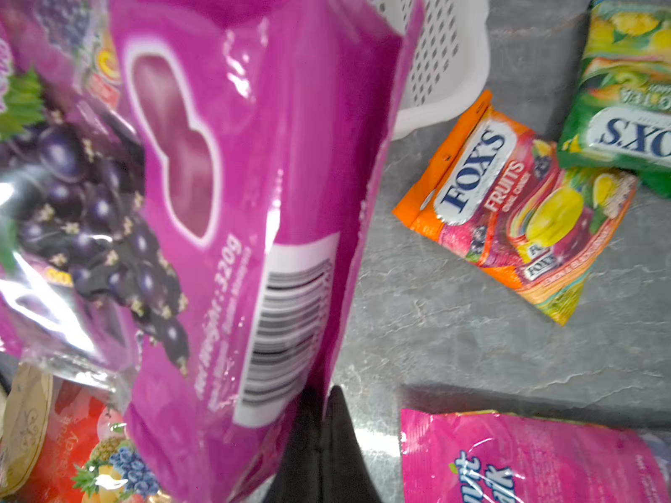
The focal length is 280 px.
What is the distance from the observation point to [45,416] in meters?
0.260

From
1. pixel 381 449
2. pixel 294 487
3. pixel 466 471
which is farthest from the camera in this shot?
pixel 381 449

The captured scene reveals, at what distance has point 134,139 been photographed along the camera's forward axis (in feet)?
0.237

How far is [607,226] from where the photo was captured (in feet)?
0.823

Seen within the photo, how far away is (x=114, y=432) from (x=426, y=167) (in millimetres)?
389

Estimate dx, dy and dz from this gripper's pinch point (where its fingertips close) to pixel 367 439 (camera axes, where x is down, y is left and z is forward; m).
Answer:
(0.118, -0.035, 0.180)

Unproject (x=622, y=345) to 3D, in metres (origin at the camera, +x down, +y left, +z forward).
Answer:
(0.075, -0.244, 0.261)

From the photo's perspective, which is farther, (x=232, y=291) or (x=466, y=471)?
(x=466, y=471)

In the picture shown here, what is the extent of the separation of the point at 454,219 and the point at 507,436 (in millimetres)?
174

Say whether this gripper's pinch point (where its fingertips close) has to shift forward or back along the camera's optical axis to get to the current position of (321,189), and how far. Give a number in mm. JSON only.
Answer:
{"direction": "back", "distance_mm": 42}

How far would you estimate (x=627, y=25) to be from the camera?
0.265 metres

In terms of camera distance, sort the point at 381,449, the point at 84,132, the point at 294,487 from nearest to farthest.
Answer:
the point at 294,487, the point at 84,132, the point at 381,449

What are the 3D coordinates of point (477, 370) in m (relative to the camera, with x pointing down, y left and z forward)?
(0.102, -0.129, 0.271)

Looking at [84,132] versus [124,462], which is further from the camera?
[124,462]

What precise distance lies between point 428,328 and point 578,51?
11.34 inches

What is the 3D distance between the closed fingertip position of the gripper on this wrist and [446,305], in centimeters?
21.3

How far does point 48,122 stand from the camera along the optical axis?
0.079m

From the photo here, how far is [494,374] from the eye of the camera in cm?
27.0

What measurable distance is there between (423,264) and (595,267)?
0.146 m

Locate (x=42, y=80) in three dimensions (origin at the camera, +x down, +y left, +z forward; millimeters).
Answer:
(-48, 89, 78)

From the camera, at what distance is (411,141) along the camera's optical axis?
0.295 m

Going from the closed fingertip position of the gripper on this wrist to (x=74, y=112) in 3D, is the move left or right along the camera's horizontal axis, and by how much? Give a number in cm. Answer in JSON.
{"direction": "left", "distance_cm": 7.4}

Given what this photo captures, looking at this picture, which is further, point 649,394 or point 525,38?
point 525,38

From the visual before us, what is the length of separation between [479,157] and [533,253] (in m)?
0.089

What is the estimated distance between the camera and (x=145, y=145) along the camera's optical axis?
7.0 centimetres

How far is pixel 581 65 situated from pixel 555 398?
281 mm

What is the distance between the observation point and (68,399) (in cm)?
26.1
